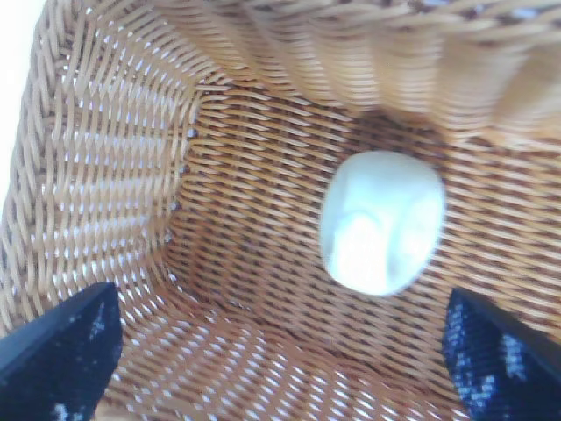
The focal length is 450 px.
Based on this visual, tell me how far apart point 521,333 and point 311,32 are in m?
0.116

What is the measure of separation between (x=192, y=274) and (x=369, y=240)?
0.372 feet

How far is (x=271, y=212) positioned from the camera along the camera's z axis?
0.767 feet

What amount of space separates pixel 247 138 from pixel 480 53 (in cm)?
12.6

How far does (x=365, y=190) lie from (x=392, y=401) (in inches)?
4.00

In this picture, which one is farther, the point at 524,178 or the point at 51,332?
the point at 524,178

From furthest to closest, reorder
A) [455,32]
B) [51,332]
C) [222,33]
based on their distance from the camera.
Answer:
1. [222,33]
2. [455,32]
3. [51,332]

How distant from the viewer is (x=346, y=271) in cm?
19.1

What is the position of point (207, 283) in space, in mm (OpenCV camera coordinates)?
(-43, 43, 250)

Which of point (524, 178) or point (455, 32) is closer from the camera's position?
point (455, 32)

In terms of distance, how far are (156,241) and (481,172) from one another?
0.172 meters

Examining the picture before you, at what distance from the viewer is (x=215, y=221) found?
0.245 metres

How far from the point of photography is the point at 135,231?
242 millimetres

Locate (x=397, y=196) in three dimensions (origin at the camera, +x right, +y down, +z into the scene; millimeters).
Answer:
(46, -4, 181)

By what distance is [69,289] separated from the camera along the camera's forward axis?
0.720 ft

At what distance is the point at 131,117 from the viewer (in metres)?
0.218

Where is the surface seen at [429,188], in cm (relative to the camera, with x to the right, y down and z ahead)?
(6.0, -0.8, 18.4)

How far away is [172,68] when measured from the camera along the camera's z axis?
22.1 centimetres

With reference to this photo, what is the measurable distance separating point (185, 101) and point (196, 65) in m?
0.022

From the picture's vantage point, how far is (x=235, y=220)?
241 millimetres

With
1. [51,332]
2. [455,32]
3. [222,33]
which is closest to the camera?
[51,332]

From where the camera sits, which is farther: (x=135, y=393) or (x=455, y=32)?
(x=135, y=393)

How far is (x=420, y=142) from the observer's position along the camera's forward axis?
207 mm
